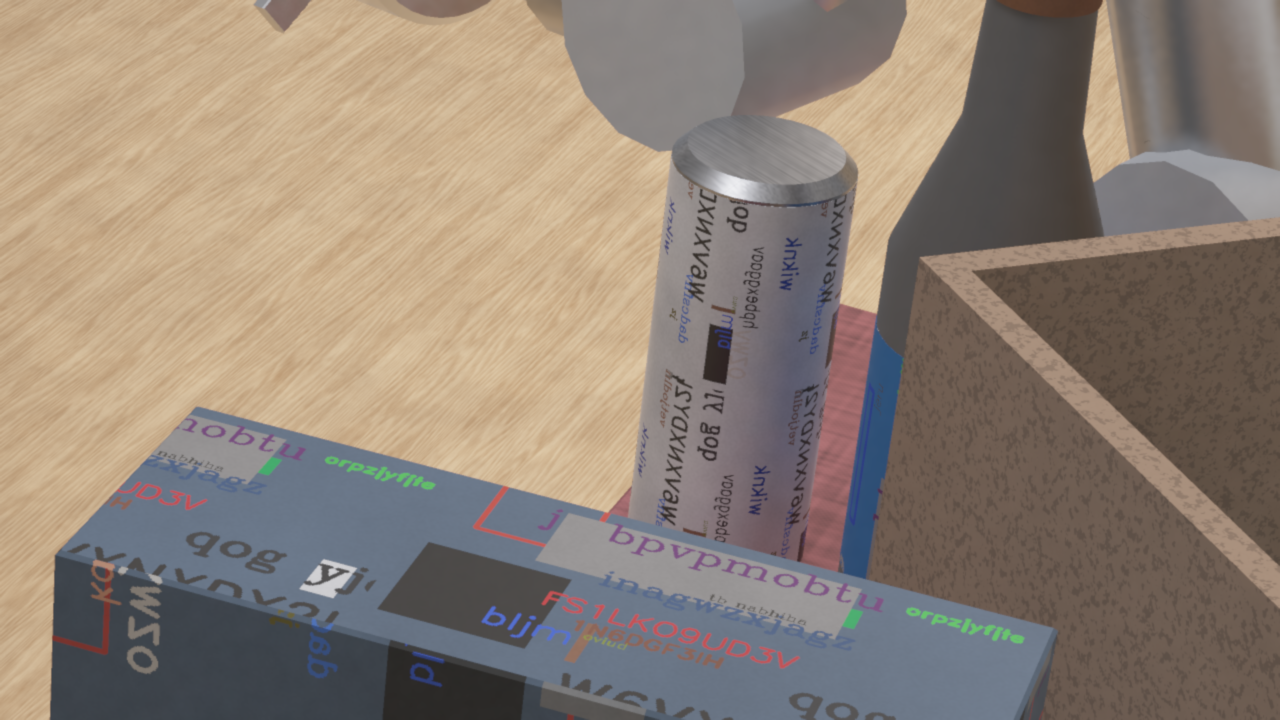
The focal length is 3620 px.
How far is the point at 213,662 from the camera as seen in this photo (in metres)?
0.63

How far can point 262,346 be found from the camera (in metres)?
2.42

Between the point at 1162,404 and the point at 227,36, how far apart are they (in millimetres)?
2118

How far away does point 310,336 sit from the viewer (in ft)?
8.01

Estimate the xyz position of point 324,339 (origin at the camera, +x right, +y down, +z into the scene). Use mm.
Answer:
(-213, -14, 2440)

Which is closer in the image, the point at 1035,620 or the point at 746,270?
the point at 1035,620

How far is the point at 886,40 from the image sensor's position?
109.6 cm

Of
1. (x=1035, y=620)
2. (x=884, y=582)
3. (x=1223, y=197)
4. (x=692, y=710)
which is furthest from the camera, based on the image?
(x=1223, y=197)

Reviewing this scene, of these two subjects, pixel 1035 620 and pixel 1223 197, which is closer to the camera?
pixel 1035 620

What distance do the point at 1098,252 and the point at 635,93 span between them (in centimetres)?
31.3

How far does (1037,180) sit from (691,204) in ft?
0.38

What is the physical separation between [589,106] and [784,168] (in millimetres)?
1819

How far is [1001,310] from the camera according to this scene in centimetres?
75.3

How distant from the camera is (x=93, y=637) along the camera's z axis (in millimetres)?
637

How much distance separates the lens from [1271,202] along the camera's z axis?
1004mm

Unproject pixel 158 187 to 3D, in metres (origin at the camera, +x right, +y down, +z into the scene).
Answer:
(-0.348, -0.125, 2.616)

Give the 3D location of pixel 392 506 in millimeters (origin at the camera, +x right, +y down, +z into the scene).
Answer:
(-45, 27, 657)

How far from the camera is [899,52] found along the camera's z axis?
9.757 ft

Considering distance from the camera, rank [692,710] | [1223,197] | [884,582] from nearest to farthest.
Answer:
[692,710]
[884,582]
[1223,197]

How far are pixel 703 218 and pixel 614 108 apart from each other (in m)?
0.09

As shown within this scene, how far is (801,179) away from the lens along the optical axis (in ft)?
3.28

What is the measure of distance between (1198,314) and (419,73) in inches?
81.54

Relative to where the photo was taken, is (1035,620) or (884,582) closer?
(1035,620)
